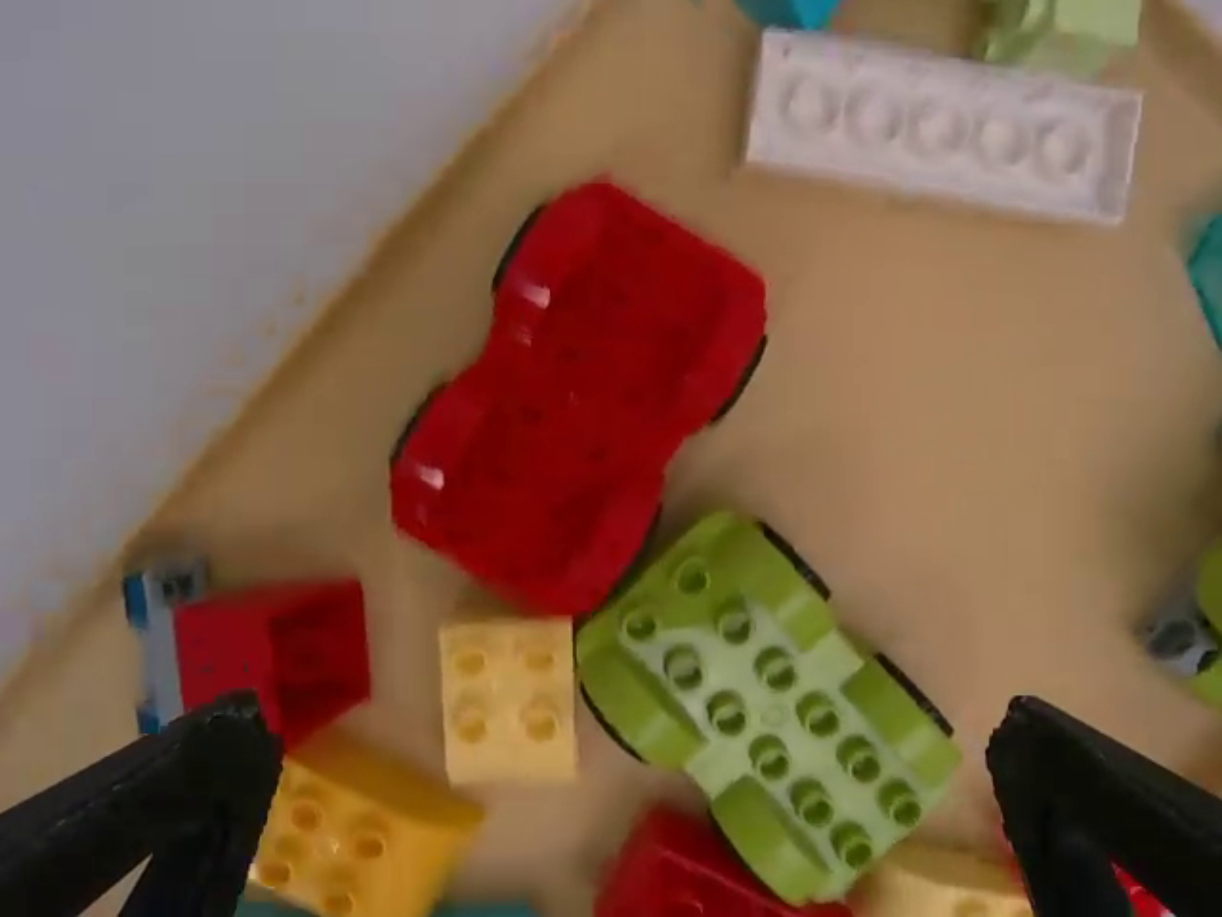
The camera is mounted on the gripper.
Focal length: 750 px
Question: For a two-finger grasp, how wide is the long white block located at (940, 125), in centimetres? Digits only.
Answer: 3.3

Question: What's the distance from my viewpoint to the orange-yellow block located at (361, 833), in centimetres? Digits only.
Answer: 18.4

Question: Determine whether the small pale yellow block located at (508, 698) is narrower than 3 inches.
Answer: Yes

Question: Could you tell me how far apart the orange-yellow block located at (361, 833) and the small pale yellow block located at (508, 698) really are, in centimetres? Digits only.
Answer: 5.0

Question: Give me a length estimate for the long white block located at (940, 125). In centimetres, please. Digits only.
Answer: 9.8

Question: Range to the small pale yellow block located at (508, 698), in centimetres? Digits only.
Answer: 18.5

